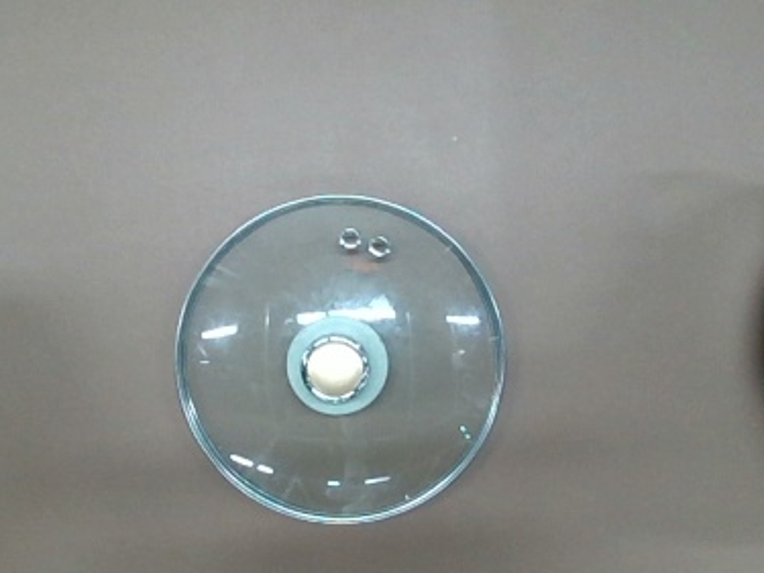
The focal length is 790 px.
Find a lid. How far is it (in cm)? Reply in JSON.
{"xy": [341, 353], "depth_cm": 51.9}
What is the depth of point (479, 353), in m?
0.569
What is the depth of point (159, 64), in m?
0.558
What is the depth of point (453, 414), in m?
0.575
